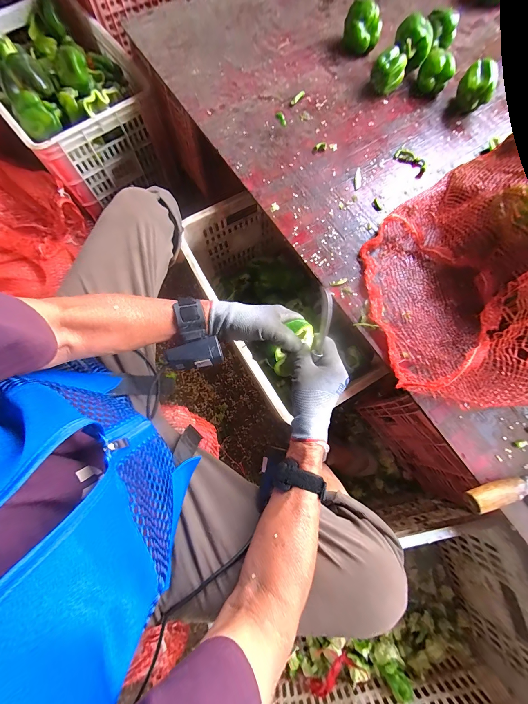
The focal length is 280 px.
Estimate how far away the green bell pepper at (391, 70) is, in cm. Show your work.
Edge pixels: (400, 48), (374, 91)
True size ≈ 11.3 cm
Size in pixels = √((400 − 374)² + (91 − 48)²) = 50 px
Distance = focal length × true size / size in pixels = 280 × 11.3 / 50 = 63.3 cm
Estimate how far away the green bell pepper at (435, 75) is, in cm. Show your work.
Edge pixels: (450, 51), (420, 95)
True size ≈ 11.9 cm
Size in pixels = √((450 − 420)² + (95 − 51)²) = 53 px
Distance = focal length × true size / size in pixels = 280 × 11.9 / 53 = 62.9 cm
